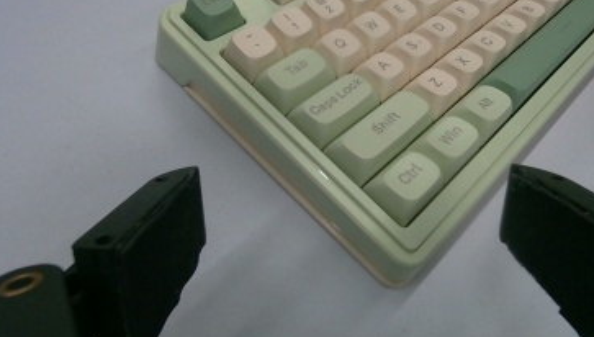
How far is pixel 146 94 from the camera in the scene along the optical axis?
0.540 feet

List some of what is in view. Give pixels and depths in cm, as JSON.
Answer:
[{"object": "keyboard", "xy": [395, 71], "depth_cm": 13.5}]

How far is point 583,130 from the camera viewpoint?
0.526 ft

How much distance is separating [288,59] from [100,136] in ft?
0.279

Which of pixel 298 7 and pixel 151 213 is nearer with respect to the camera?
pixel 151 213

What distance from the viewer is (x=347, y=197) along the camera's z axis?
4.50 inches

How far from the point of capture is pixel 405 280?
0.114 metres

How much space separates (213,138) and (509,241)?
0.377ft

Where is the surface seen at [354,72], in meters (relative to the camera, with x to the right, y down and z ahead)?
(0.023, -0.037, 0.137)

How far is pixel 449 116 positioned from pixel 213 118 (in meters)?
0.097

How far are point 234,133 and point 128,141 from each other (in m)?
0.044

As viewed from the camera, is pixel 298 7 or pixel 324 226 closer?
pixel 324 226

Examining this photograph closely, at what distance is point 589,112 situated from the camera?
0.545ft

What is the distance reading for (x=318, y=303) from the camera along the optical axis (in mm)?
118

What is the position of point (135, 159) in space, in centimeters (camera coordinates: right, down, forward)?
(-6.5, -0.4, 14.6)

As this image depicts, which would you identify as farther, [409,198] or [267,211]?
[267,211]

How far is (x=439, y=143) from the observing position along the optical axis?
120 mm

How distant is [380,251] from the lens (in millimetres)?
110
